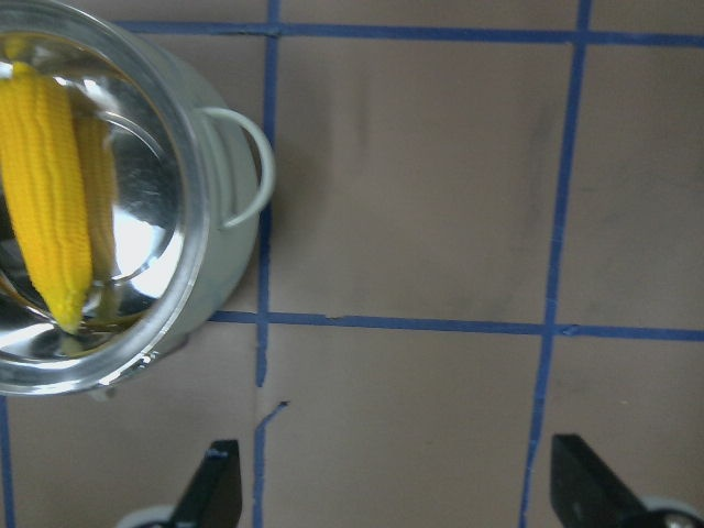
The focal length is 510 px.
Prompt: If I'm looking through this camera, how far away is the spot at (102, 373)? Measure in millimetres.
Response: 314 millimetres.

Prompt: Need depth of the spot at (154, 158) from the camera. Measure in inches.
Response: 15.2 inches.

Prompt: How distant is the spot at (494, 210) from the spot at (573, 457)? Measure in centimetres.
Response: 31.2 centimetres.

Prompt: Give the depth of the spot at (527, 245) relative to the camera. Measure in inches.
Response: 16.8 inches.

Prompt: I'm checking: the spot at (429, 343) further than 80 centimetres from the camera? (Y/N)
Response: N.

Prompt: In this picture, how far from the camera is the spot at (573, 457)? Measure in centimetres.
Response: 13.0 centimetres.

